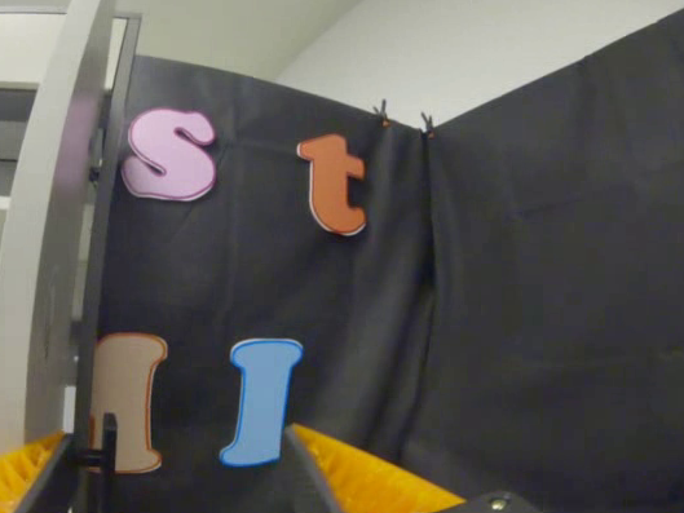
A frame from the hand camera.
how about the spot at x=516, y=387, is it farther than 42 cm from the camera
Yes.
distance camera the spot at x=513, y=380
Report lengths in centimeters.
78.5 cm.
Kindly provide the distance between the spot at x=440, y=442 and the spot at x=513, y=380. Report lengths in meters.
0.234 m.
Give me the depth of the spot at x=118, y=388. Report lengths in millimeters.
649 mm.
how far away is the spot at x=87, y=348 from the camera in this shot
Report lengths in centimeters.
31.6 cm.
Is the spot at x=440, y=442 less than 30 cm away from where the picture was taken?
No.
